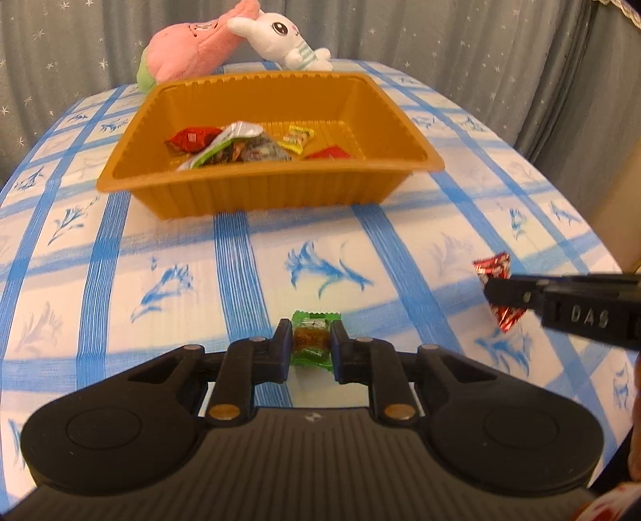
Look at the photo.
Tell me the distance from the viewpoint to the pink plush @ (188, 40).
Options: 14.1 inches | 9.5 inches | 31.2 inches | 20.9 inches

14.1 inches

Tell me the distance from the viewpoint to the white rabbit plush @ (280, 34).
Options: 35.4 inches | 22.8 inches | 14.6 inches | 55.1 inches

14.6 inches

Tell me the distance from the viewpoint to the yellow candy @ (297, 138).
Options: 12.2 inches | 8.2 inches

12.2 inches

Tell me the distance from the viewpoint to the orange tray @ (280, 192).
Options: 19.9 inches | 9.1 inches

9.1 inches

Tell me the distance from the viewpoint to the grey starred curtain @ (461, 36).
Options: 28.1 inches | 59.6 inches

28.1 inches

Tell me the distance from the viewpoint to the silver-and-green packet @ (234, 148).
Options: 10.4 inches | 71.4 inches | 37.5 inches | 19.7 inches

10.4 inches

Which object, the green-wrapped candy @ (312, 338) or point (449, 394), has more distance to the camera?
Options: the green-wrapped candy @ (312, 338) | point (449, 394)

the green-wrapped candy @ (312, 338)

